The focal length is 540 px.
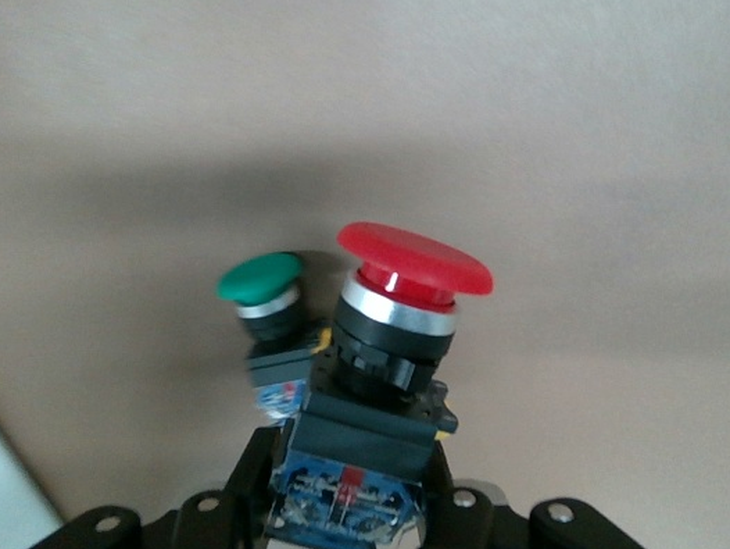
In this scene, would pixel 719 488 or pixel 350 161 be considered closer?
pixel 350 161

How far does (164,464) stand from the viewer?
0.32 metres

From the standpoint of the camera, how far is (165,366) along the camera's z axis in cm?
29.2

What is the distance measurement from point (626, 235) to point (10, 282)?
1.013 feet

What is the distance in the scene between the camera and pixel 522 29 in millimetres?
213

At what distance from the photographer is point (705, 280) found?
240 mm

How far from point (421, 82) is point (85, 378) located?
0.24 m

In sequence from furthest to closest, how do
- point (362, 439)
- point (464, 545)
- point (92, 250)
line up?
point (92, 250) > point (362, 439) > point (464, 545)

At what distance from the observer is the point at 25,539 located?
0.31 metres

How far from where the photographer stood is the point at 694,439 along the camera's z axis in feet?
0.88

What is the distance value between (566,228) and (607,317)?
49 mm

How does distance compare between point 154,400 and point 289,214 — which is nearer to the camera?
point 289,214

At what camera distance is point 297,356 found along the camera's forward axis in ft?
0.81

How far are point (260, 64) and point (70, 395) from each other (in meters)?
0.21

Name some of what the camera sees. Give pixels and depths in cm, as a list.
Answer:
- red button [415,263]: 12.3 cm

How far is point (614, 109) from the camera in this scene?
21.9cm

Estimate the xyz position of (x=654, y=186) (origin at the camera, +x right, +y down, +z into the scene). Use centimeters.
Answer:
(12.6, -3.8, 22.8)

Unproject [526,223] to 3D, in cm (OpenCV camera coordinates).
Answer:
(7.3, -2.3, 24.1)
